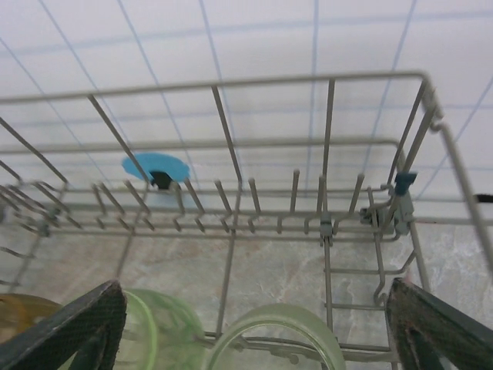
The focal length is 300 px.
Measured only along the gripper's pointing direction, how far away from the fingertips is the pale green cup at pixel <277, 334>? 4.4 in or so.
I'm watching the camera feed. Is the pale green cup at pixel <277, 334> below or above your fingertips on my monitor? The pale green cup at pixel <277, 334> appears below the fingertips in the 2D image.
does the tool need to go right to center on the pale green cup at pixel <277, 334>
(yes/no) Yes
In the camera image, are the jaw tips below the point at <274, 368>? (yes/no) No.
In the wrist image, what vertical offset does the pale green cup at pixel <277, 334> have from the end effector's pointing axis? Should be 6.4 in down.
